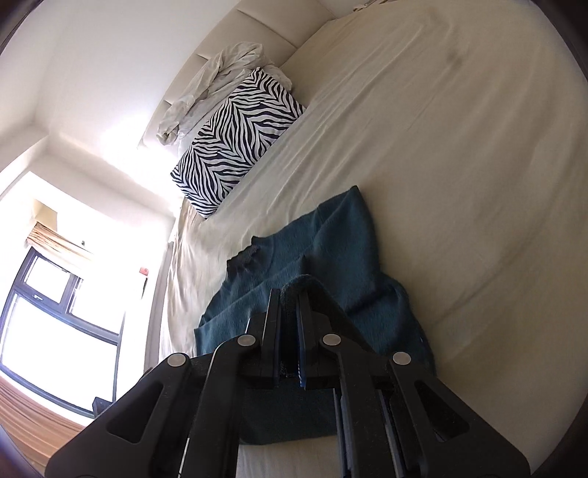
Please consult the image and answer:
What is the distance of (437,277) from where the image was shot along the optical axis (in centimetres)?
19.8

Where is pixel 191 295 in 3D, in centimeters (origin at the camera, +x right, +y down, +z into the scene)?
(-33.2, 18.9, 71.0)

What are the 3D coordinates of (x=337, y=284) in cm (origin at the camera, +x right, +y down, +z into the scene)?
(6.5, 5.9, 29.1)

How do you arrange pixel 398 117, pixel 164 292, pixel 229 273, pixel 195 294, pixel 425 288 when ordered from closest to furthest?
pixel 425 288, pixel 398 117, pixel 229 273, pixel 195 294, pixel 164 292

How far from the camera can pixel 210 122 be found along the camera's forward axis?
812mm

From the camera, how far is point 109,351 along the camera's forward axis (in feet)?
6.044

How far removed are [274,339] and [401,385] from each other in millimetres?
52

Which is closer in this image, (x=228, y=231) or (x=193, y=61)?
(x=228, y=231)

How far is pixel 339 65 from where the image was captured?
0.594 meters

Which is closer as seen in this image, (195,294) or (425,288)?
(425,288)

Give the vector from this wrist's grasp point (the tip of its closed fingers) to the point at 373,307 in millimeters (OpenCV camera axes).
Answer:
(95, 41, 110)

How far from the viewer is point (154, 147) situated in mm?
1815

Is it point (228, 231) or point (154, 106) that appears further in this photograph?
point (154, 106)

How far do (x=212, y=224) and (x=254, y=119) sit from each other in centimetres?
43.3

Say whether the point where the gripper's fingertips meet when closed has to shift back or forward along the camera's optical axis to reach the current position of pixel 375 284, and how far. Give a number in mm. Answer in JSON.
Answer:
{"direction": "forward", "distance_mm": 114}

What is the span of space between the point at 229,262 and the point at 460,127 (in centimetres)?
55.1

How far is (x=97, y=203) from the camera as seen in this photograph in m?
1.810

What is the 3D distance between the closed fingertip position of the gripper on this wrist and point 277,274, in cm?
27.0

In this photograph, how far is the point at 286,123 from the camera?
714mm

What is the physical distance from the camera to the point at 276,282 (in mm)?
385

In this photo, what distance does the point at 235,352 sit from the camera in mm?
73

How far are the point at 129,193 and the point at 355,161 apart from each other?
106.24 inches

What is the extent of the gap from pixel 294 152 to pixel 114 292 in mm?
3037

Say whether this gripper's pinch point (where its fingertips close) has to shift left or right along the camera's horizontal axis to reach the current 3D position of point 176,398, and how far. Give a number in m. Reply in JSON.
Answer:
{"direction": "left", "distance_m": 0.036}

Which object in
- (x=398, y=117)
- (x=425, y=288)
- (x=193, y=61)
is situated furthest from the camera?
(x=193, y=61)

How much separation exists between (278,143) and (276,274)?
478mm

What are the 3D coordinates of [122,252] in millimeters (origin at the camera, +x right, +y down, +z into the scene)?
(-2040, 154, 2241)
